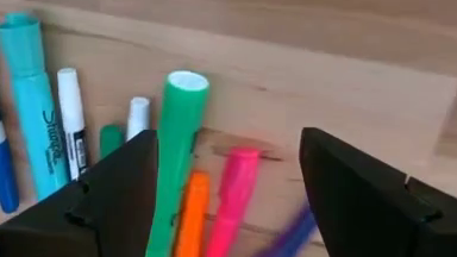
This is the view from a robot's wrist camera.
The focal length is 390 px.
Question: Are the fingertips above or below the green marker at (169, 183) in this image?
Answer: above

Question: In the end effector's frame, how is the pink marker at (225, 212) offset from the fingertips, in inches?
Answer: right 0.1 inches / down 2.5 inches / forward 1.9 inches

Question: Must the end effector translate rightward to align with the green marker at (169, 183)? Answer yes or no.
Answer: no

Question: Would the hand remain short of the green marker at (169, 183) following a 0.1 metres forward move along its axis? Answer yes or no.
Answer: no

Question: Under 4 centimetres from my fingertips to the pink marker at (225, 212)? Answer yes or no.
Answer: no

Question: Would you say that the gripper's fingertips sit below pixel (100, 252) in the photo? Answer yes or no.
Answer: no

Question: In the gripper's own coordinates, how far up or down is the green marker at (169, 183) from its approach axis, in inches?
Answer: down 2.0 inches

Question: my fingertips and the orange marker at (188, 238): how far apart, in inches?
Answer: 4.0 inches

